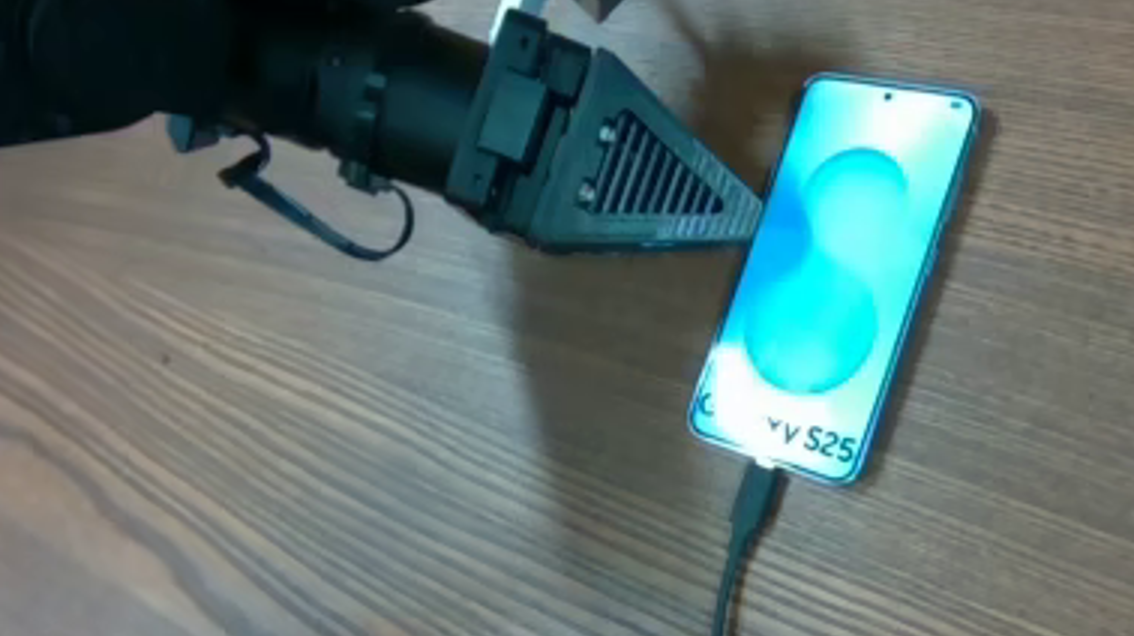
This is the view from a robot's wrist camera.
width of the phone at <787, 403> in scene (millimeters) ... 67
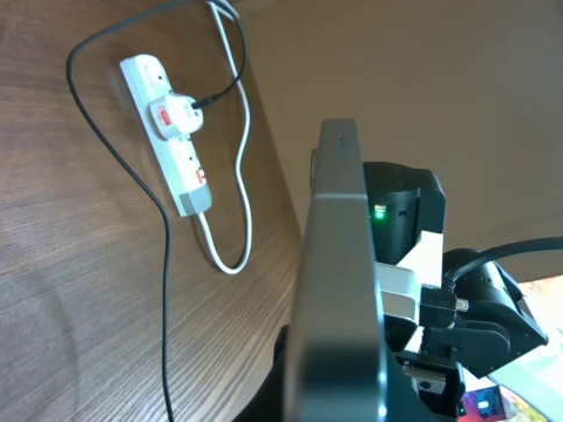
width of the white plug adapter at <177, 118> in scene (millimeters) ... 44
